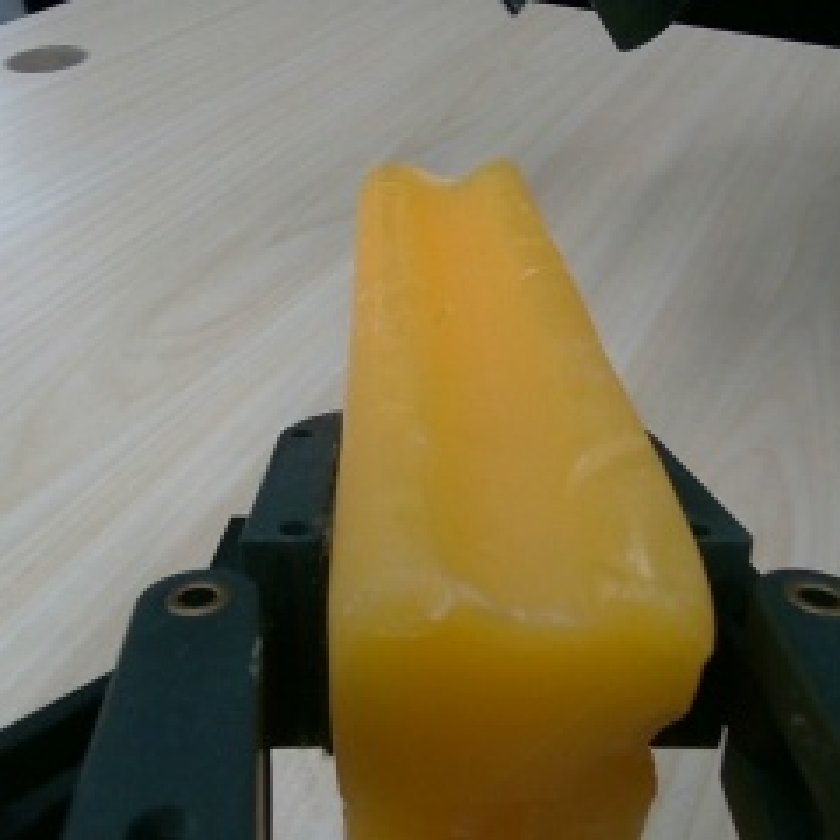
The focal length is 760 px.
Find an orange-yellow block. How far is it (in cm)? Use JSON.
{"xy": [519, 614], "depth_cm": 6.3}
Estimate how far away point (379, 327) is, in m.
0.100
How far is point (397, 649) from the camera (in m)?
0.063
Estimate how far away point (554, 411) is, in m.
0.085
